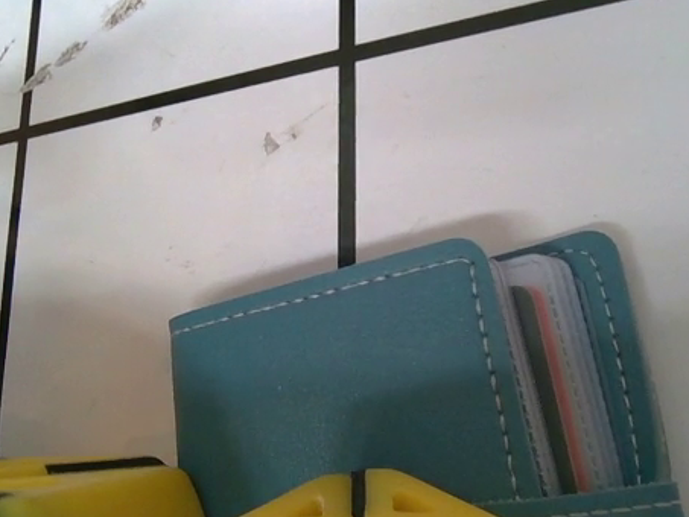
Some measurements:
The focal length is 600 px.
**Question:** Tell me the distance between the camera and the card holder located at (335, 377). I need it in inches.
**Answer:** 3.7 in

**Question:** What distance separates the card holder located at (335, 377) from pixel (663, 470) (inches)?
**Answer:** 2.0 in

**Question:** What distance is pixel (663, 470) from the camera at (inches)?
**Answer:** 3.3 in

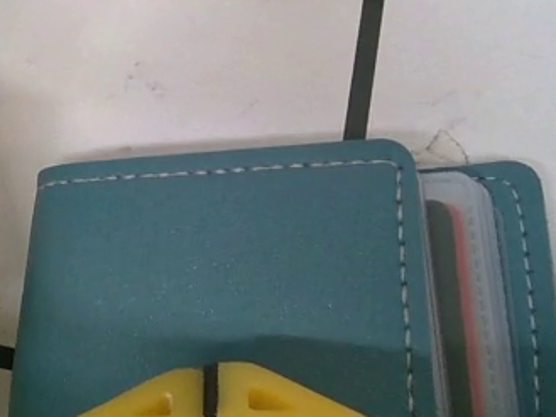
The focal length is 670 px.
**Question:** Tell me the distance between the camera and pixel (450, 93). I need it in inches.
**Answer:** 4.6 in

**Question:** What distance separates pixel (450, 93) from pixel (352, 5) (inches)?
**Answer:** 1.0 in

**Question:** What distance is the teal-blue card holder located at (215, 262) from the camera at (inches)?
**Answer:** 3.7 in

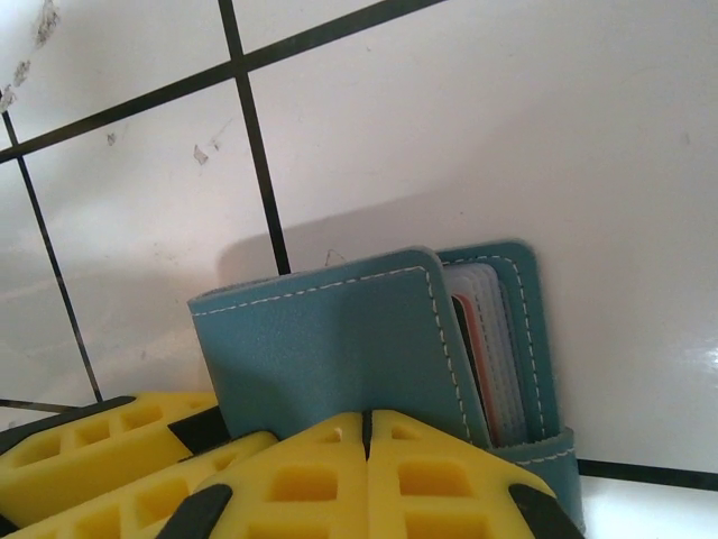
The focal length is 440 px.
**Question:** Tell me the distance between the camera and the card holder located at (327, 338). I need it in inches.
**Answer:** 3.7 in

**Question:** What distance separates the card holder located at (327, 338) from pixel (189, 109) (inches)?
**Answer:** 2.8 in

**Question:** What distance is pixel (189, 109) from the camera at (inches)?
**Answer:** 4.5 in

